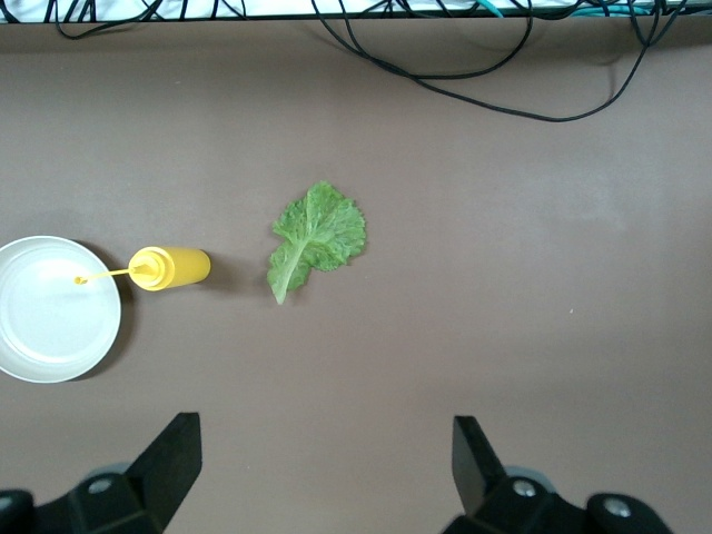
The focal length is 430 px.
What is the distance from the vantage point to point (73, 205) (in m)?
0.59

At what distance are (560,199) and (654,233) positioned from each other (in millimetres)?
149

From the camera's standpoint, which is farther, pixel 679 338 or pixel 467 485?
pixel 679 338

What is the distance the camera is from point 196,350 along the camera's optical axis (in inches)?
23.80

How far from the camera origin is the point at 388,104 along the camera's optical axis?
1.987ft

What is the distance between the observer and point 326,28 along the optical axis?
599 millimetres

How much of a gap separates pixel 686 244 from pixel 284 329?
1.956 feet

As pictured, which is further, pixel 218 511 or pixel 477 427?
pixel 218 511

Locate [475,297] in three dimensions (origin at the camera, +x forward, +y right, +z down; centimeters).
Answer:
(61.5, 16.7, 4.1)

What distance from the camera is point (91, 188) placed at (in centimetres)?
59.5

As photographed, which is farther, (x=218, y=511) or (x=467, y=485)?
(x=218, y=511)

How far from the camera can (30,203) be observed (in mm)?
593

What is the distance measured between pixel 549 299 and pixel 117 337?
61.5cm

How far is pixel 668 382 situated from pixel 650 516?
66.8cm

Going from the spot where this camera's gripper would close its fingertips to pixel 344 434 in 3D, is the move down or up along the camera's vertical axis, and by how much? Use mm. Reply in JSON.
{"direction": "down", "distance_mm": 177}

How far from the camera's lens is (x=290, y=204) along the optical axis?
0.60 meters

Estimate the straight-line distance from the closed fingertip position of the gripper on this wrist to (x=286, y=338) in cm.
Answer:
45.6

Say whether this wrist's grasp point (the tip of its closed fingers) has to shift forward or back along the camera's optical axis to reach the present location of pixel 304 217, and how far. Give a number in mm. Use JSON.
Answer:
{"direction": "forward", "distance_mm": 430}

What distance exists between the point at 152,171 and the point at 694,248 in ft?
2.57

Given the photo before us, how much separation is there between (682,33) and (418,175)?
434mm

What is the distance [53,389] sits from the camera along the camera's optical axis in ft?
1.97

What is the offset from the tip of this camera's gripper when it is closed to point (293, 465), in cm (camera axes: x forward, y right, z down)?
(44.8, -8.3, 22.1)

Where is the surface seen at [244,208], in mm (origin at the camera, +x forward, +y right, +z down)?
(603, -161, -84)

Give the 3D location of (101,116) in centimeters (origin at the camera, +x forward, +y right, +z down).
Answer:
(59.3, -35.7, -21.2)

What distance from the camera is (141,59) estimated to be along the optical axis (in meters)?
0.59
